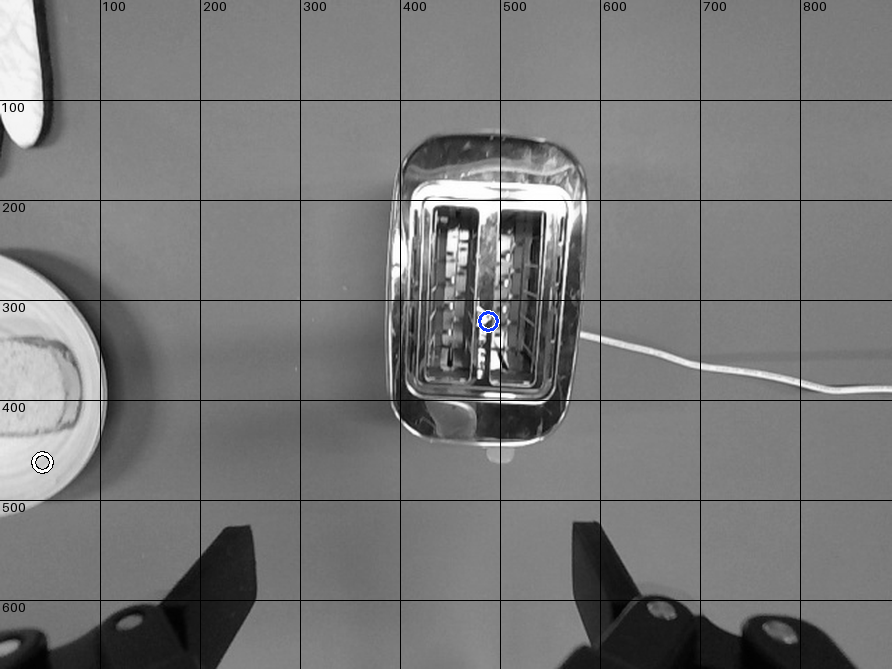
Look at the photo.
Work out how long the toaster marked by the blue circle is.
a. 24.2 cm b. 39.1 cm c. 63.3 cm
a
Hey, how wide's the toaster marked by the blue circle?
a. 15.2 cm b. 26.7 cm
a
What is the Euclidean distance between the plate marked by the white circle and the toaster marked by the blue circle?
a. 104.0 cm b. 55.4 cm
b
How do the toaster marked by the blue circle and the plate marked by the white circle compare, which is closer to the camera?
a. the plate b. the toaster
b
